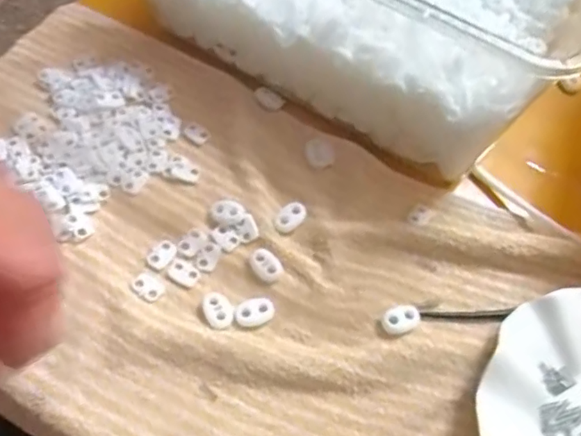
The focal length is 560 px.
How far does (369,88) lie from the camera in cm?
33.0

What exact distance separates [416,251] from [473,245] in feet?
0.115

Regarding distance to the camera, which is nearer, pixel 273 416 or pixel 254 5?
pixel 273 416

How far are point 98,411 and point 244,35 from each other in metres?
0.248

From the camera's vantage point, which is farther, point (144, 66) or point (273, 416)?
point (144, 66)

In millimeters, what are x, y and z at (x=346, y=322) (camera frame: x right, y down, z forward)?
(33, 62, 328)

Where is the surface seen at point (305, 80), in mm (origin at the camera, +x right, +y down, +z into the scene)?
(10, -91, 369)

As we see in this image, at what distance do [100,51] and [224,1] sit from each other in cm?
12.2

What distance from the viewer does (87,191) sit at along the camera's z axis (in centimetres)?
35.3

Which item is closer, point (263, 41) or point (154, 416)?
point (154, 416)

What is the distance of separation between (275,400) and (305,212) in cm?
11.8

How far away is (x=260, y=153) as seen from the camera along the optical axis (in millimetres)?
382

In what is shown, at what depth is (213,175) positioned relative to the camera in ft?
1.210

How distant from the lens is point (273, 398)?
304 mm

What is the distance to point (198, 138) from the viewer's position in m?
0.386

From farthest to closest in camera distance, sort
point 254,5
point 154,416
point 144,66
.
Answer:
point 144,66 → point 254,5 → point 154,416

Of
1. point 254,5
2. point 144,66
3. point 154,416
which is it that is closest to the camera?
point 154,416

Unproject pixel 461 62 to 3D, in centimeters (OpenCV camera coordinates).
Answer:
(9.5, -8.7, 31.0)

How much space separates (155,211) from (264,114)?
0.351 ft

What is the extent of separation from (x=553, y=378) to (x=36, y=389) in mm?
284

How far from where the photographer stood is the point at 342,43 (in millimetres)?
327

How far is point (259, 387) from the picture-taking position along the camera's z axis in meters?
0.306

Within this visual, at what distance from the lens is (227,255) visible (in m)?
0.346
